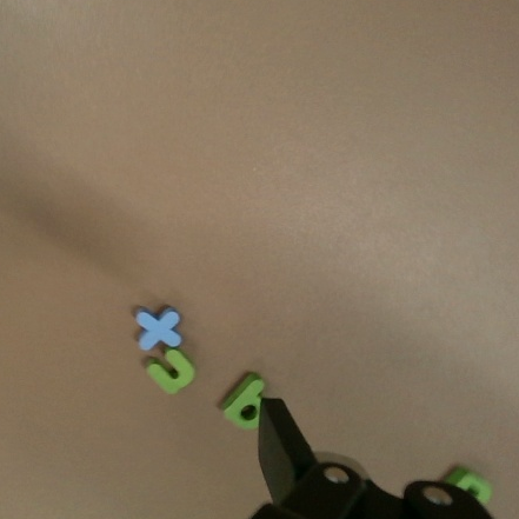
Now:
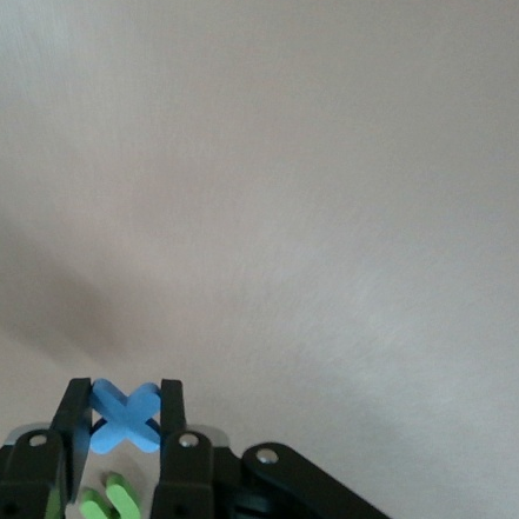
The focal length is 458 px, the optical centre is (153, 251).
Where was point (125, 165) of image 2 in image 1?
[150, 98]
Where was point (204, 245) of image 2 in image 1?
[220, 155]
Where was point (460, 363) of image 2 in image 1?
[439, 226]
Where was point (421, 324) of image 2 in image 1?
[404, 198]
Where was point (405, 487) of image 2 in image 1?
[401, 331]
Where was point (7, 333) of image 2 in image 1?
[75, 244]
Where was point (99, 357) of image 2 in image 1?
[148, 254]
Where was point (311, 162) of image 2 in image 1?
[301, 75]
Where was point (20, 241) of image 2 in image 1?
[75, 171]
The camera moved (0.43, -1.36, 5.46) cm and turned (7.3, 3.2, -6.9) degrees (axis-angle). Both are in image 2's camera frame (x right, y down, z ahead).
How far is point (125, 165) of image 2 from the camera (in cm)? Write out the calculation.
In image 1: (150, 98)
Lens distortion: small
Without the rotation = (150, 98) rotated by (-7.3, -3.2, 6.9) degrees = (139, 160)
Parallax in x = 139 - 125 = 14 px
Pixels from centre = 139 - 153 = -14 px
Depth = (focal length · move right - pixels from centre · move ahead) / parallax = (458 · 0.43 - (-14) · 5.46) / 14 = (196.94 - (-76.44)) / 14 = 273.38 / 14 = 19.5 cm
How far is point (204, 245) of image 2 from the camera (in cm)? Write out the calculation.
In image 1: (220, 155)
Lens distortion: small
Without the rotation = (220, 155) rotated by (-7.3, -3.2, 6.9) degrees = (200, 222)
Parallax in y = 222 - 245 = -23 px
Pixels from centre = 222 - 251 = -29 px
Depth = (focal length · move down - pixels from centre · move ahead) / parallax = (458 · (-1.36) - (-29) · 5.46) / (-23) = (-622.88 - (-158.34)) / (-23) = -464.54 / (-23) = 20.2 cm
